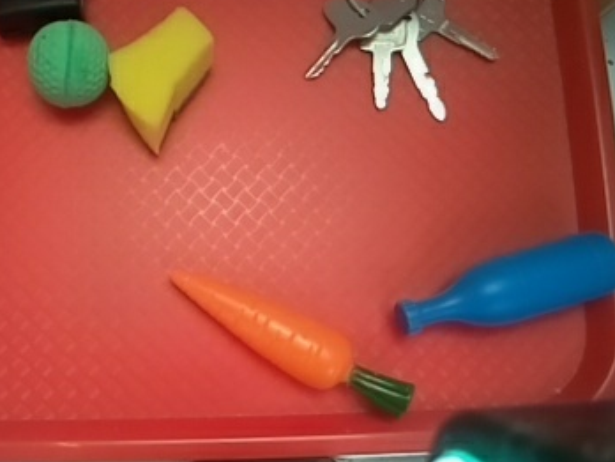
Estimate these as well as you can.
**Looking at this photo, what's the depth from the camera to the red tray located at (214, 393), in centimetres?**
30.1 cm

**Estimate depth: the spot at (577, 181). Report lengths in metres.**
0.355 m

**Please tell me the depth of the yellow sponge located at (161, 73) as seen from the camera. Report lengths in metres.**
0.307 m

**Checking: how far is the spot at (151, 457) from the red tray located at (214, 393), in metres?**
0.047 m

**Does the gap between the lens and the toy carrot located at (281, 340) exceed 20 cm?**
Yes

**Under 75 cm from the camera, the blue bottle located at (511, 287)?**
Yes

